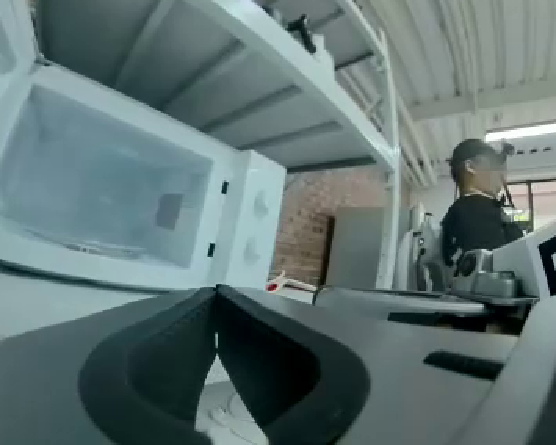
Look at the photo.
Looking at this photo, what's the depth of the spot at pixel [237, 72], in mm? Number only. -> 383
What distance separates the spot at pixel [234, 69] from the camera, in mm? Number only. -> 375
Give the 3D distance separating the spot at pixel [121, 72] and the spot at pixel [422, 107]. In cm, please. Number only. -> 310.3
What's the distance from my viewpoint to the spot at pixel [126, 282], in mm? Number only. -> 269
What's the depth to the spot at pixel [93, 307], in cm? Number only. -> 20.0
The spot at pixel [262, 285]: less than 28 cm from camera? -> No.
